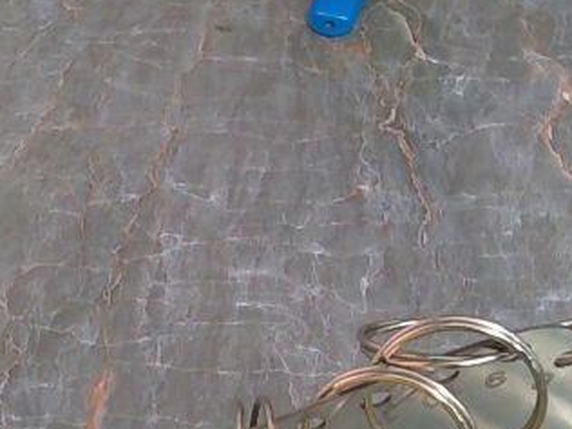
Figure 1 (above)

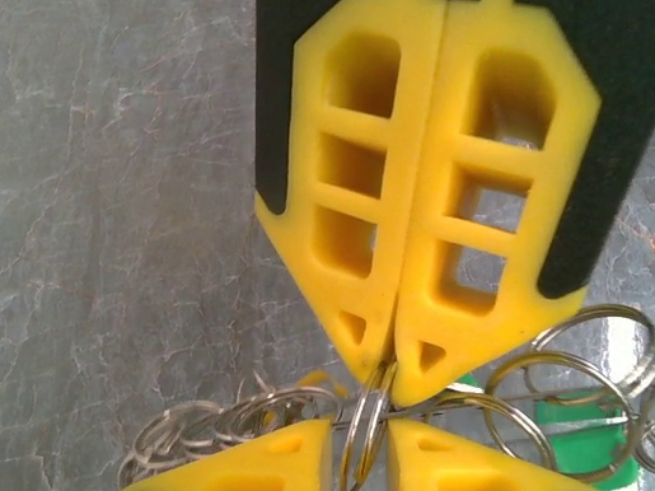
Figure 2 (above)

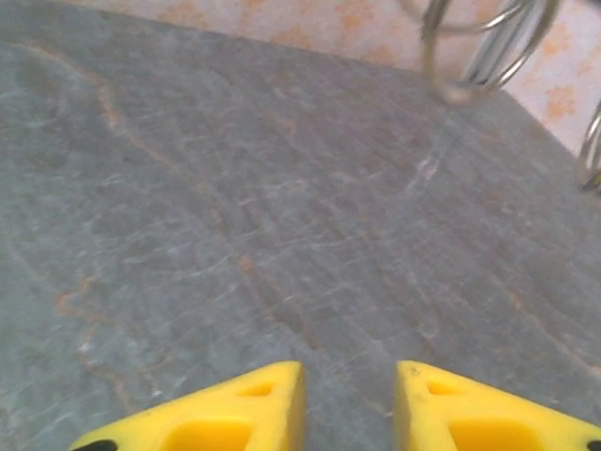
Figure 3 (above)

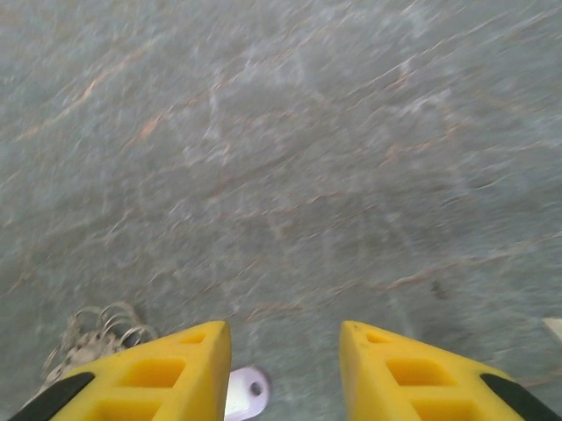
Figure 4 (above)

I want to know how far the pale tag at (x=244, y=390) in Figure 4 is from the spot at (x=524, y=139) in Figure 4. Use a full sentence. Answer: The estimated distance from the spot at (x=524, y=139) in Figure 4 to the pale tag at (x=244, y=390) in Figure 4 is 18.3 cm.
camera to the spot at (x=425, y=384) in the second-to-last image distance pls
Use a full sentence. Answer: Judging by eye, the spot at (x=425, y=384) in the second-to-last image is 8.0 cm from the camera.
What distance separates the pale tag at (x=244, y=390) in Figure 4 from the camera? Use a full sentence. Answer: The pale tag at (x=244, y=390) in Figure 4 appears at a camera distance of 17.0 cm.
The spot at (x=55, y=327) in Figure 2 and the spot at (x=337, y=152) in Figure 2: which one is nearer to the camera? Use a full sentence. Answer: Comparing the spot at (x=55, y=327) in Figure 2 with the spot at (x=337, y=152) in Figure 2, the nearer to the camera is the spot at (x=337, y=152) in Figure 2.
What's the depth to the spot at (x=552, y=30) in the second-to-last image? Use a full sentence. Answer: The estimated depth of the spot at (x=552, y=30) in the second-to-last image from the camera is 72.6 cm.
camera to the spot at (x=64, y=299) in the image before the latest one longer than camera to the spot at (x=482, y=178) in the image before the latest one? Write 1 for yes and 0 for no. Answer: 0
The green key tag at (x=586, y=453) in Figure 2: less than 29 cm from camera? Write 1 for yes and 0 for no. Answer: 1
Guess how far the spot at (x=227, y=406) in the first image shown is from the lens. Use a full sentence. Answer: The z-distance from the camera to the spot at (x=227, y=406) in the first image shown is 22.9 cm.
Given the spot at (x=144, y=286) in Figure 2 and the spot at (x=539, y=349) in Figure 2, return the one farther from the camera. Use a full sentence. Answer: Seen from the camera, of the spot at (x=144, y=286) in Figure 2 and the spot at (x=539, y=349) in Figure 2 the further one is the spot at (x=144, y=286) in Figure 2.
